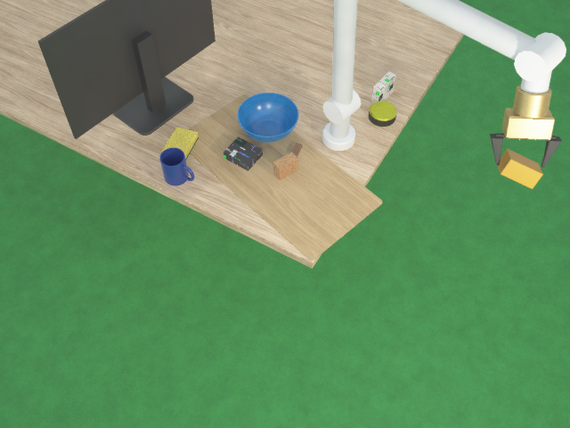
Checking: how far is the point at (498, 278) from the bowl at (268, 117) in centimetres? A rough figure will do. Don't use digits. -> one hundred twenty centimetres
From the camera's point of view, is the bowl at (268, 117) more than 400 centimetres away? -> nope
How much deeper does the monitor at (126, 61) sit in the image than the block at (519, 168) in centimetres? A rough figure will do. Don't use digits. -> thirty-six centimetres
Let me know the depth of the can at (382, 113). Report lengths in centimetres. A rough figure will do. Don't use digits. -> two hundred three centimetres
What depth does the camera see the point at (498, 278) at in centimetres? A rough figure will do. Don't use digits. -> two hundred sixty-three centimetres
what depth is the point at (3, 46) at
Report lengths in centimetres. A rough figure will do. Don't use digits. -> two hundred twenty-six centimetres
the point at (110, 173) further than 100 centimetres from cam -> yep
